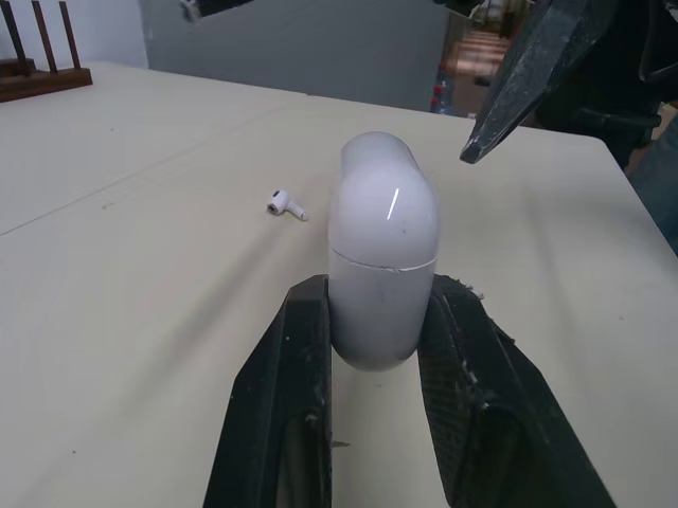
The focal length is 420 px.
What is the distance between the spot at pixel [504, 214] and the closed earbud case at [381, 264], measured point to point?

Somewhere around 0.248 meters.

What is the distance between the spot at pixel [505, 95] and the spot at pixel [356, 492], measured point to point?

Somewhere around 0.110 meters.

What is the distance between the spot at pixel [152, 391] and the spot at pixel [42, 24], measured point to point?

Somewhere around 0.545 meters.

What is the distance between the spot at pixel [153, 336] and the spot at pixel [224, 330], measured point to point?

Somewhere around 0.029 meters.

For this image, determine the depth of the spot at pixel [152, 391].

I'd say 0.151 meters.

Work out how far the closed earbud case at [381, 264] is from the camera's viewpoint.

Roughly 0.070 meters from the viewpoint.

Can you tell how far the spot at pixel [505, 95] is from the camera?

Close to 0.089 meters.

